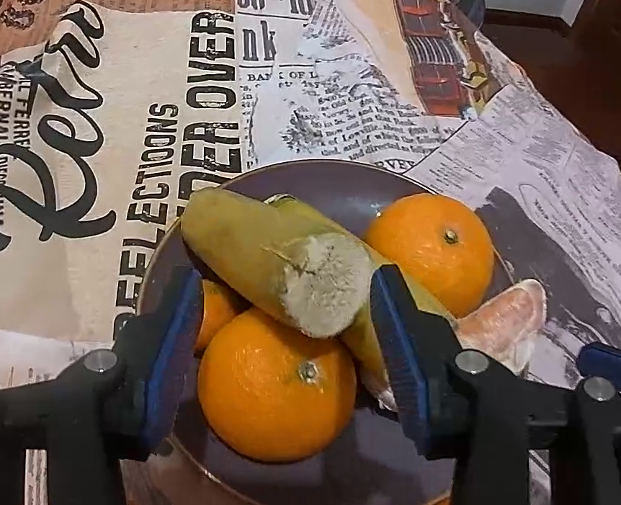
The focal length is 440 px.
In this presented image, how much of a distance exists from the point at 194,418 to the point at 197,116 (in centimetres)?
23.3

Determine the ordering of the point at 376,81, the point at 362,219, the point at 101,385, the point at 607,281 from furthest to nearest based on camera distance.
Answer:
the point at 376,81 → the point at 607,281 → the point at 362,219 → the point at 101,385

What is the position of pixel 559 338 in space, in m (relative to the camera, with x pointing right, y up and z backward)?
(0.146, -0.057, -0.232)

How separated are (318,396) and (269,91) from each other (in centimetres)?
27.0

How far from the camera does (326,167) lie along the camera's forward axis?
9.83 inches

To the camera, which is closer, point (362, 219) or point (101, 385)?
point (101, 385)

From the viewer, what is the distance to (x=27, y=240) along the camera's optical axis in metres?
0.210

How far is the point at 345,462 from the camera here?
18.3cm

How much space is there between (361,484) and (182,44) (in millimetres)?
364

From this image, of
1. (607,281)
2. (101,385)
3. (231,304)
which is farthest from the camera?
(607,281)

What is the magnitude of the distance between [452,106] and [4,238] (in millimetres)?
348

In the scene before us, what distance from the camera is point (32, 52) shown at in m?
0.338

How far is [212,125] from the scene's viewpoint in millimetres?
318

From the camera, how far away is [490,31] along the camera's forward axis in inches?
66.79

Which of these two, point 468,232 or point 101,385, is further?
point 468,232

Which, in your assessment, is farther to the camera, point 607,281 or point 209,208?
point 607,281

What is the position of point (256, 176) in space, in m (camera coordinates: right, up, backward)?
(-0.030, 0.041, -0.237)

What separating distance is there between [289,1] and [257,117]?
0.179 m

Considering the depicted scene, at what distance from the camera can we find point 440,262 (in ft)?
0.622

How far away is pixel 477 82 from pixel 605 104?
1756 millimetres

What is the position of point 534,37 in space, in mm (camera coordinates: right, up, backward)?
(1113, 985, -1774)

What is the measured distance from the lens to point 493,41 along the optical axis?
64.94 inches

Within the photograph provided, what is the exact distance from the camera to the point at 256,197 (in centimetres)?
23.5
